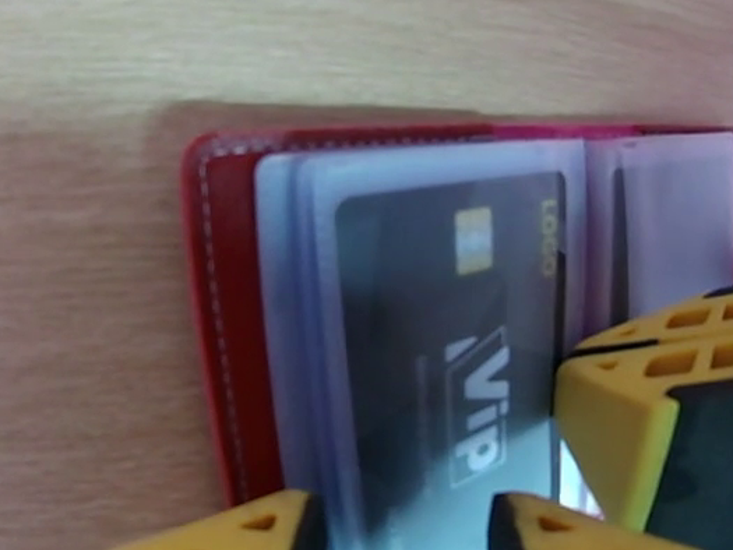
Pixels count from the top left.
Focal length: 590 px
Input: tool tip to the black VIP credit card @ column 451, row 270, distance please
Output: around 0.043 m
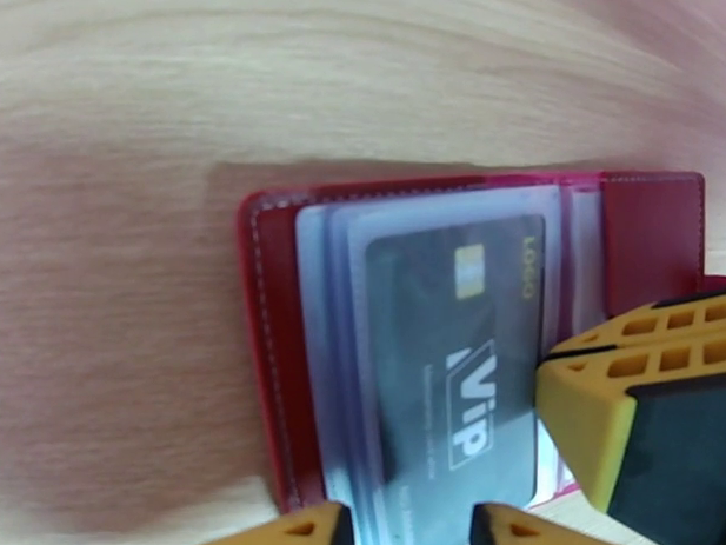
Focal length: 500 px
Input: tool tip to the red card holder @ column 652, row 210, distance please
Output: around 0.120 m
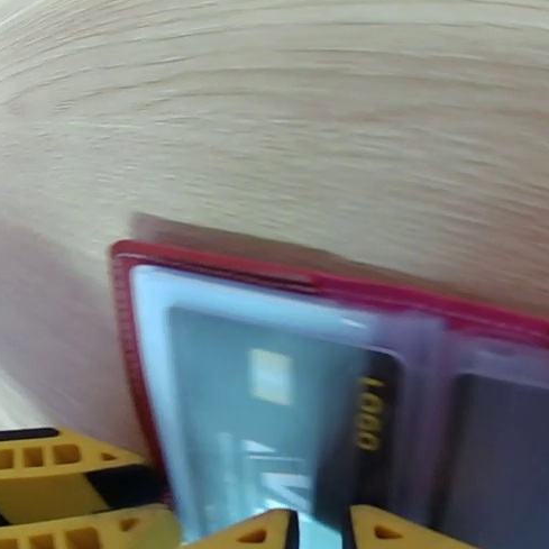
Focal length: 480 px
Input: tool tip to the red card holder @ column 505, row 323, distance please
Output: around 0.055 m
